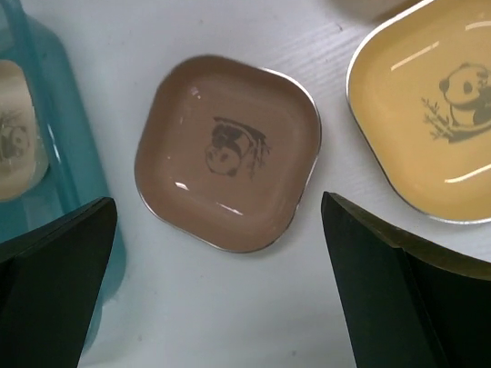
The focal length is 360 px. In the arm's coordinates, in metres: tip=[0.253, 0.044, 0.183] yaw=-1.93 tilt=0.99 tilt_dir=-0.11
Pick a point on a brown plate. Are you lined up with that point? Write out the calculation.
Brown plate: pixel (230, 144)
Going straight down, the gripper lands at: (290, 191)
Error right in the image ≈ -0.053 m
Error up in the image ≈ 0.041 m
Image right, in the arm's axes = (cos(yaw), sin(yaw)) = (cos(-1.93), sin(-1.93)) = (-0.352, -0.936)
Image up, in the arm's axes = (-sin(yaw), cos(yaw)) = (0.936, -0.352)
Move = error right × image right + error up × image up = -0.053 × (-0.352, -0.936) + 0.041 × (0.936, -0.352) = (0.057, 0.035) m
New position = tip + move = (0.253, 0.044) + (0.057, 0.035) = (0.310, 0.079) m
Length of the move = √(0.057² + 0.035²) = 0.067 m
Lined up (within 0.02 m)? 0.067 ≥ 0.02, so no
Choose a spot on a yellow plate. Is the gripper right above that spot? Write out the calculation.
Yellow plate: pixel (434, 80)
Going straight down, the gripper lands at: (290, 191)
Error right in the image ≈ 0.106 m
Error up in the image ≈ 0.081 m
Image right, in the arm's axes = (cos(yaw), sin(yaw)) = (cos(-1.93), sin(-1.93)) = (-0.352, -0.936)
Image up, in the arm's axes = (-sin(yaw), cos(yaw)) = (0.936, -0.352)
Move = error right × image right + error up × image up = 0.106 × (-0.352, -0.936) + 0.081 × (0.936, -0.352) = (0.039, -0.128) m
New position = tip + move = (0.253, 0.044) + (0.039, -0.128) = (0.292, -0.084) m
Length of the move = √(0.039² + (-0.128)²) = 0.134 m
Lined up (within 0.02 m)? 0.134 ≥ 0.02, so no
